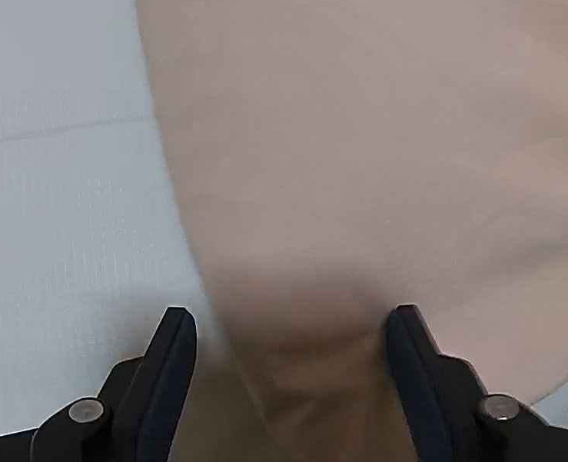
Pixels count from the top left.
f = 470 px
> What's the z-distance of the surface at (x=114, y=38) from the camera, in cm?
13.5 cm
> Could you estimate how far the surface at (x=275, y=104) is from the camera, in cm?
13.0 cm
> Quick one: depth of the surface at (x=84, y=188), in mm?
140 mm
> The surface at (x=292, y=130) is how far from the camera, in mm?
131 mm
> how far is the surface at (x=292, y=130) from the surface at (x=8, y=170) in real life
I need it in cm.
9.2 cm
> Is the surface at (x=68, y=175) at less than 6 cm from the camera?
nope
